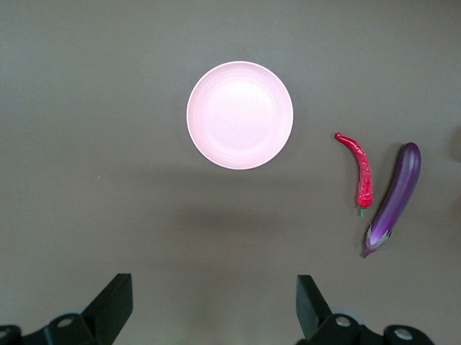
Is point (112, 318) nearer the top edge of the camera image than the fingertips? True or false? False.
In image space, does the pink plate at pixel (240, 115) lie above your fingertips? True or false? True.
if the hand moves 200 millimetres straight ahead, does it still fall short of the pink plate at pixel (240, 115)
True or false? true
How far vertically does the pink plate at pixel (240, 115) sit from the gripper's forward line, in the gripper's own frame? Shift 145 millimetres up to line up.
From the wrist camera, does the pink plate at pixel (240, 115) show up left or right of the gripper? That's right.
